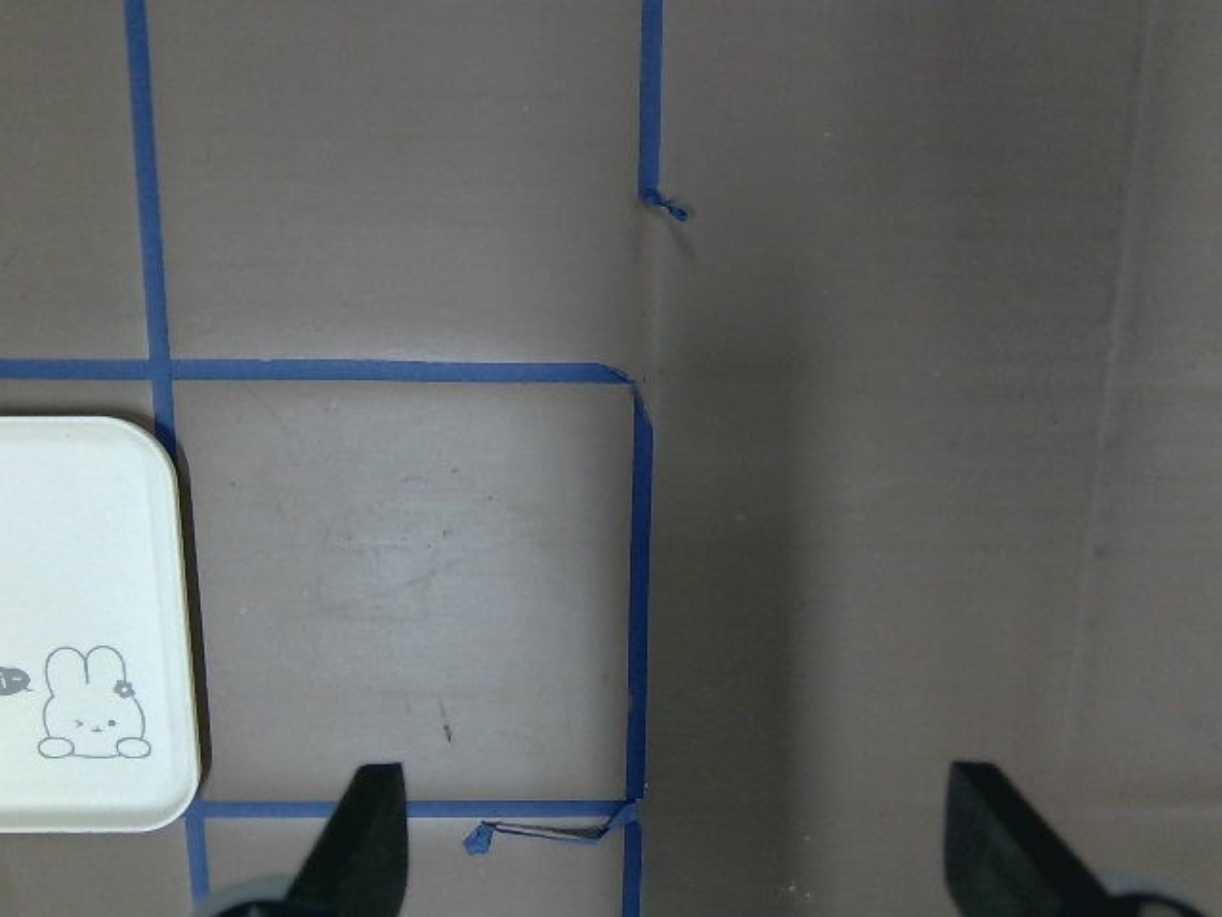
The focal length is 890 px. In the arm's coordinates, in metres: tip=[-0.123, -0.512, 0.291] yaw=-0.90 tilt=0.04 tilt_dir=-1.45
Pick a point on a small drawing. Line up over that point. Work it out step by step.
Small drawing: pixel (90, 715)
Where the gripper would land: (622, 495)
Offset right in the image ≈ -0.286 m
Offset up in the image ≈ -0.110 m
Image right, in the arm's axes = (cos(yaw), sin(yaw)) = (cos(-0.90), sin(-0.90)) = (0.622, -0.783)
Image up, in the arm's axes = (-sin(yaw), cos(yaw)) = (0.783, 0.622)
Move = offset right × image right + offset up × image up = -0.286 × (0.622, -0.783) + (-0.110) × (0.783, 0.622) = (-0.264, 0.156) m
New position = tip + move = (-0.123, -0.512) + (-0.264, 0.156) = (-0.387, -0.356) m
Distance to move = √((-0.264)² + 0.156²) = 0.307 m
Already lined up (within 0.02 m)? 0.307 ≥ 0.02, so no
